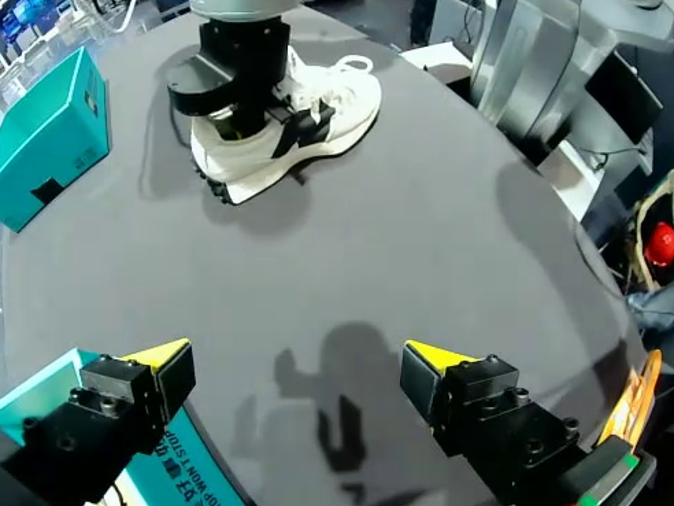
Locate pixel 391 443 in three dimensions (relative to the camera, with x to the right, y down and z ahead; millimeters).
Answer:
(62, 201, 255)

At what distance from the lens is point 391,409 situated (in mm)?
270

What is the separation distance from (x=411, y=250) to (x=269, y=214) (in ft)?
0.584

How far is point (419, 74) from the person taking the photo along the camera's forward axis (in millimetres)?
471

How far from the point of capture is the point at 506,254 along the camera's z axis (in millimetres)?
337

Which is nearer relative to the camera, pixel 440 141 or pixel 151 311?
pixel 151 311

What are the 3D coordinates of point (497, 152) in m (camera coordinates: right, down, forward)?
(0.267, -0.158, 0.401)

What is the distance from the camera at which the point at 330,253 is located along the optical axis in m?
0.333

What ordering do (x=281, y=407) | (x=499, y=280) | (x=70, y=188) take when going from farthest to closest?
(x=70, y=188)
(x=499, y=280)
(x=281, y=407)

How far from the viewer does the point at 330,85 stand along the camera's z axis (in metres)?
0.330

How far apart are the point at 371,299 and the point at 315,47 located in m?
0.527

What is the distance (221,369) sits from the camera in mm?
279

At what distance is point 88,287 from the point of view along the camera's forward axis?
30.0 centimetres

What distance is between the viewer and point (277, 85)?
24.7cm

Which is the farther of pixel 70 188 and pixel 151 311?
pixel 70 188

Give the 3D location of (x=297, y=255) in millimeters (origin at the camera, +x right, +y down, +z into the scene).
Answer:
(-45, 3, 331)

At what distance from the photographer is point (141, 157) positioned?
0.385 m

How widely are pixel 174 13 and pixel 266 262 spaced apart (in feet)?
12.975

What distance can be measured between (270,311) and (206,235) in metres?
0.129

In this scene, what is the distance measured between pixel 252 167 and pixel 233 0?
0.201 metres

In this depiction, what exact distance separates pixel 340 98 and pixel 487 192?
0.242 meters

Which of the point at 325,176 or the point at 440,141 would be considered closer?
the point at 325,176

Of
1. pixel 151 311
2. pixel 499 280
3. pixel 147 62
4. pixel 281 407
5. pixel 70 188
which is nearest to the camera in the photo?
pixel 281 407
